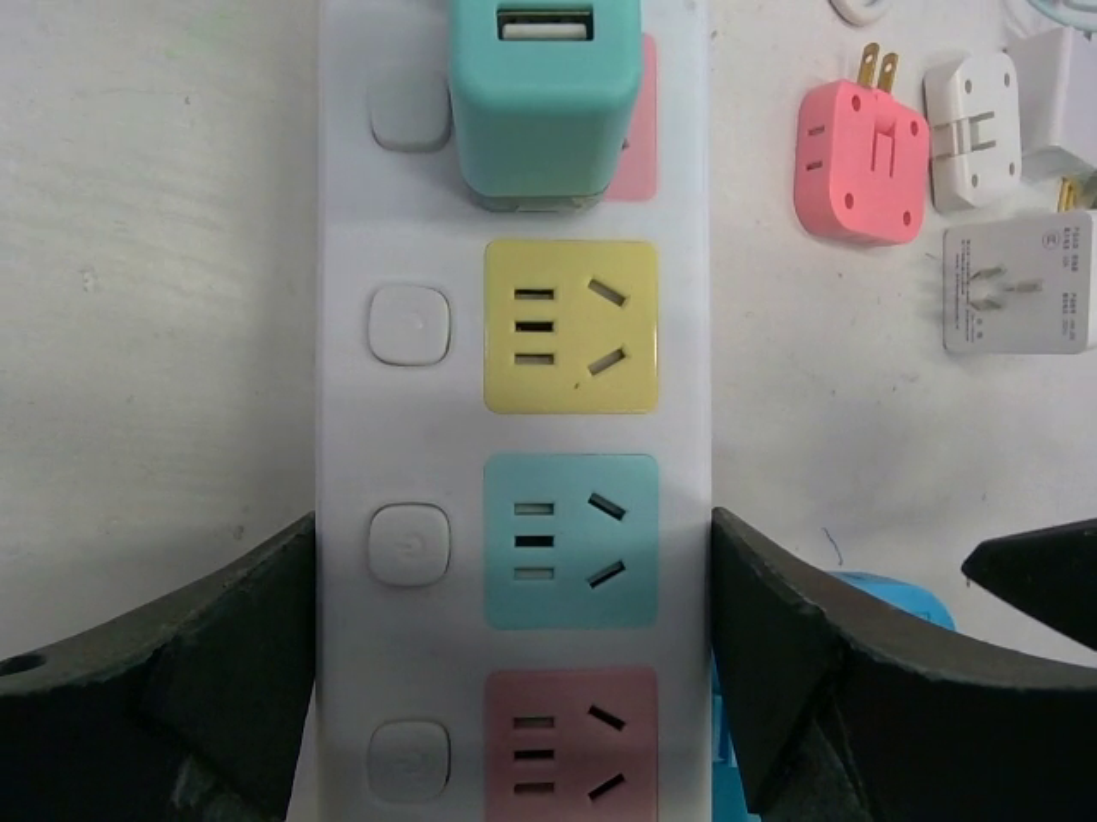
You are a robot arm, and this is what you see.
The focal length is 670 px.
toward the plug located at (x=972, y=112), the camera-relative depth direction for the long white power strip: farther
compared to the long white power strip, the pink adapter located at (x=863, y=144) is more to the right in this shot.
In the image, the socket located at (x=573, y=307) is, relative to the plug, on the left.
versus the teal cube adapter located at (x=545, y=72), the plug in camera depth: farther
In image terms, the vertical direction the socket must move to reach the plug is up.
